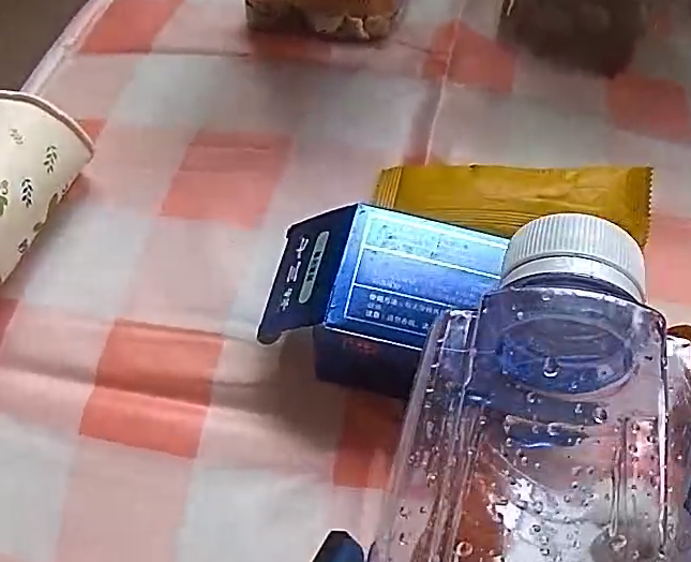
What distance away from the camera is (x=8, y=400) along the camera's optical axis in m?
0.278

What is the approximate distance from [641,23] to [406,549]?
37.9 centimetres

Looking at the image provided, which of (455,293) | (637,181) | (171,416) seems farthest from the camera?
(637,181)

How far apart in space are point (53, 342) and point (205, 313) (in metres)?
0.077

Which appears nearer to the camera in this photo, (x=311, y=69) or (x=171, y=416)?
(x=171, y=416)

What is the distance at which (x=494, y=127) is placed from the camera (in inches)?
13.90

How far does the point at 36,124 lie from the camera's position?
305 millimetres

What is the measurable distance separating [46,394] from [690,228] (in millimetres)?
337

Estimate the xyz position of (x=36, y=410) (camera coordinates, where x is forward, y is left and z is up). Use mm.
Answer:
(276, 145, -51)

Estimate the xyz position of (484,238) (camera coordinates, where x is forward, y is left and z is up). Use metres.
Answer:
(0.263, -0.056, 0.017)

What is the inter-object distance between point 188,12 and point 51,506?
31.2 centimetres

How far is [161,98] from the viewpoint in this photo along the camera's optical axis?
0.371 m

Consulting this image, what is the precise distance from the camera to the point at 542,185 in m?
0.303

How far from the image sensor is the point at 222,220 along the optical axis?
325 millimetres

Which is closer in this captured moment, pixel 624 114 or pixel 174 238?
pixel 174 238

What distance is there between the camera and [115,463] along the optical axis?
26.4 centimetres

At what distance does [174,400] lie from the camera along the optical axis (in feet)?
0.910
